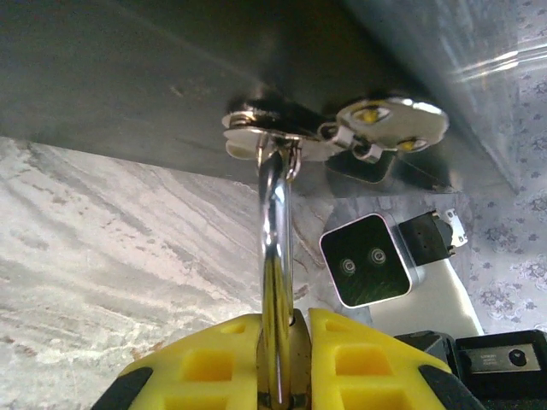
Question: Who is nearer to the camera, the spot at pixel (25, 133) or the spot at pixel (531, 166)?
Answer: Looks like the spot at pixel (25, 133).

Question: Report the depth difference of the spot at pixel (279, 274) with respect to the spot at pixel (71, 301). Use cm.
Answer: Roughly -2.4 centimeters.

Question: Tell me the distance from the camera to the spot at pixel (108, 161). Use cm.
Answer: About 10.1 centimeters.

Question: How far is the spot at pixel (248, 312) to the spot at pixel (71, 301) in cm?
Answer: They're about 7.7 centimeters apart.

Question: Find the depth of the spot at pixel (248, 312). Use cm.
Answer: Depth: 15.2 centimeters.

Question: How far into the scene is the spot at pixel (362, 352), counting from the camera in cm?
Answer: The depth is 7.0 centimeters.

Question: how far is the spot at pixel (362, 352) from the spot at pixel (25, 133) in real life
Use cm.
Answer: approx 9.2 centimeters

